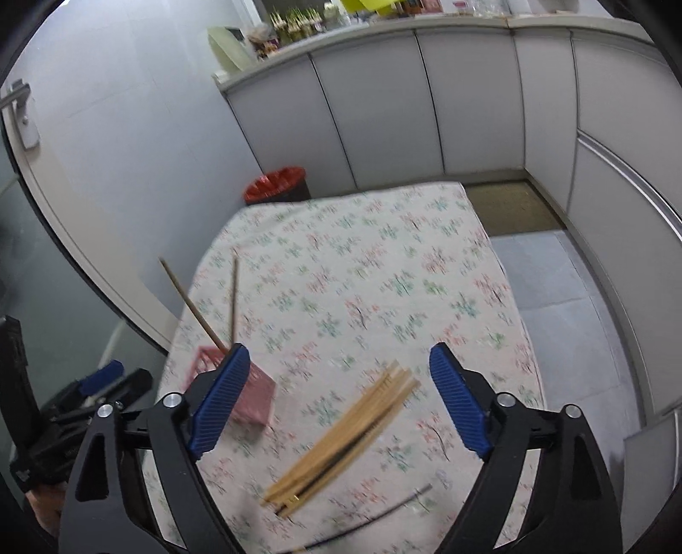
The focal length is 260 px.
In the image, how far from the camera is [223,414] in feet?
0.255

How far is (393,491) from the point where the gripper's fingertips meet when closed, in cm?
21.0

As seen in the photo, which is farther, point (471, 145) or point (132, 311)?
point (471, 145)

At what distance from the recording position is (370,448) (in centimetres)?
24.9

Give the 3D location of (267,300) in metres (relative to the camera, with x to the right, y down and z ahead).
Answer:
(-0.135, 0.041, 0.470)

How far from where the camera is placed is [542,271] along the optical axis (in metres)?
0.655

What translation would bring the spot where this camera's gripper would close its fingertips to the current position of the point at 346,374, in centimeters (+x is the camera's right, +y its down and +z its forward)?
(0.6, 9.0, 19.9)

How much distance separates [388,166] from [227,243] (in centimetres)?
75.5

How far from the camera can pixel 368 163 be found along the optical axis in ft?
3.416

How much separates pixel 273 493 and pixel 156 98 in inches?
39.37

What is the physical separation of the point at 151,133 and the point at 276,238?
52.9 cm

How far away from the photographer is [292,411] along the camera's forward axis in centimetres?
31.3

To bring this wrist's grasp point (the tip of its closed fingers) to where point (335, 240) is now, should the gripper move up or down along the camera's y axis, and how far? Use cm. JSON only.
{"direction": "up", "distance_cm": 11.3}

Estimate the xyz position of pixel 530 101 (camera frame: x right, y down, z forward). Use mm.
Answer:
(728, -681, 634)

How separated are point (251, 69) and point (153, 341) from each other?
100.4 centimetres

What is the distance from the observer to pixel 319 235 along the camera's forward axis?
0.553 m

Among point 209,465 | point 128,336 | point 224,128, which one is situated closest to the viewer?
point 209,465

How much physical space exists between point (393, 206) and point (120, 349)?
0.629 meters

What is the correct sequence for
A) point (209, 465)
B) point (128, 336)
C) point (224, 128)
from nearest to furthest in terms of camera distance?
point (209, 465) → point (128, 336) → point (224, 128)

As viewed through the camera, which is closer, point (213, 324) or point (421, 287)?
point (421, 287)

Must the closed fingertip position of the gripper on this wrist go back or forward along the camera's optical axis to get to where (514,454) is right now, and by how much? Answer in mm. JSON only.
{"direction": "back", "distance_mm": 83}

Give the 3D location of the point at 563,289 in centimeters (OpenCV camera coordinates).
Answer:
(67.2, 3.5, 58.3)

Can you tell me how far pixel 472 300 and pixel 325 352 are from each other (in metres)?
0.222

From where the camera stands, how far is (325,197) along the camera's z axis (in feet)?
3.909

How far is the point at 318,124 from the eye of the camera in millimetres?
931

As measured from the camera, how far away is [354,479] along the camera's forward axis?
0.746ft

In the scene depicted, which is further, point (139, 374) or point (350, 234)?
point (350, 234)
